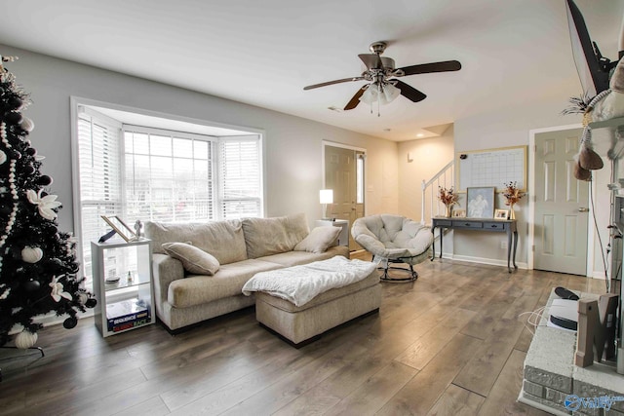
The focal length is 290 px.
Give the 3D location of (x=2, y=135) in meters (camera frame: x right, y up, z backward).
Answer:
(-1.94, 0.45, -1.82)

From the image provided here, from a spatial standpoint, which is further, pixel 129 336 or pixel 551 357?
pixel 129 336

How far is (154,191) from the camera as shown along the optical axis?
368cm

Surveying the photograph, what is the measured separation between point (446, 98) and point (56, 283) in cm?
455

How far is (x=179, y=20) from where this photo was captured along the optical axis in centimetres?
213

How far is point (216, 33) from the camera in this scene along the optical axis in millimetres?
2311

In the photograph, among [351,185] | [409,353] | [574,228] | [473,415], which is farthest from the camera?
[351,185]

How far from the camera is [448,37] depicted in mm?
2410

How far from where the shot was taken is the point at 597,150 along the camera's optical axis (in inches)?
65.9

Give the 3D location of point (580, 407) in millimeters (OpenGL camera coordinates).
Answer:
(1350, -1004, -1456)

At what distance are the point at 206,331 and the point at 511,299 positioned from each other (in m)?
3.15

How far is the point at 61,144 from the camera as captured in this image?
2.67m

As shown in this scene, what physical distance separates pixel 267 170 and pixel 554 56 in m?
3.48

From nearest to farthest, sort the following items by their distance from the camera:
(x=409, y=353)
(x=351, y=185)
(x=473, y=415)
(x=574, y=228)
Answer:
(x=473, y=415)
(x=409, y=353)
(x=574, y=228)
(x=351, y=185)

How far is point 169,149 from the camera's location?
3.83 meters

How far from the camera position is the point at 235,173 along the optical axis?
14.2ft

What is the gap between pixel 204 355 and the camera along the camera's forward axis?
2117 mm

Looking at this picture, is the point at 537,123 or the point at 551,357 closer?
the point at 551,357

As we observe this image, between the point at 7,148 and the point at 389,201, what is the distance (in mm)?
6215

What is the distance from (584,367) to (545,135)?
3.82 m

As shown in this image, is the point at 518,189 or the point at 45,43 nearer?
the point at 45,43

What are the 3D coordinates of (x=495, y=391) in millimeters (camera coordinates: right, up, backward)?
(1072, -1069, -1689)

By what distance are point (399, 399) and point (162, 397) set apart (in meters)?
1.35
